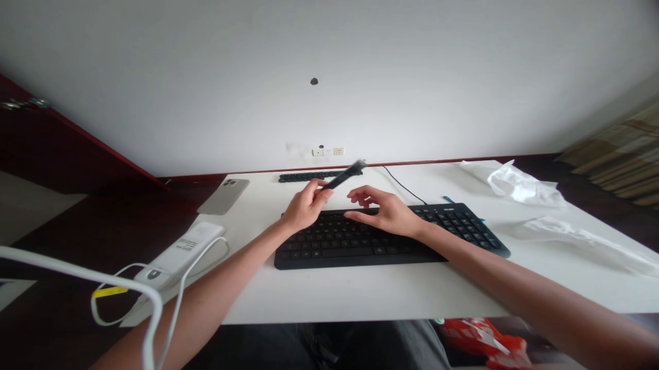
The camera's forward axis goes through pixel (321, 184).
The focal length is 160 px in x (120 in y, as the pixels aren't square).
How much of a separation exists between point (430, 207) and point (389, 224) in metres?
0.167

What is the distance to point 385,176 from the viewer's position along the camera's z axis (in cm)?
48.1

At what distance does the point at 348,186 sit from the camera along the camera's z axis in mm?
446

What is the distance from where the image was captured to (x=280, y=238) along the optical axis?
11.13 inches

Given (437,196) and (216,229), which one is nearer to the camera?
(216,229)

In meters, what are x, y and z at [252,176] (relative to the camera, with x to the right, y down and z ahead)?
(-0.228, -0.036, 0.528)

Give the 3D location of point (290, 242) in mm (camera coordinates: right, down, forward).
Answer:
(-60, 154, 317)

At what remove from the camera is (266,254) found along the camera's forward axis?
276 mm

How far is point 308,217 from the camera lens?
29.1cm

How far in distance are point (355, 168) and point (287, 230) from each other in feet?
0.612

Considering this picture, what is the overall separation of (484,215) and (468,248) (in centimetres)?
18.3

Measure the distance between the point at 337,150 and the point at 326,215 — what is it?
108.6 centimetres

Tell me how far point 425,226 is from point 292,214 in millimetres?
229

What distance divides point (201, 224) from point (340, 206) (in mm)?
316

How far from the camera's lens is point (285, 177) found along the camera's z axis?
1.660 ft

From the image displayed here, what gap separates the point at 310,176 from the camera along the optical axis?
1.660 ft

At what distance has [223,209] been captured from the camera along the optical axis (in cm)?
42.1

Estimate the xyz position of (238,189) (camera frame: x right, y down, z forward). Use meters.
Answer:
(-0.248, 0.022, 0.479)

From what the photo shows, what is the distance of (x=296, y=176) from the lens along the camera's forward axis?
1.657ft
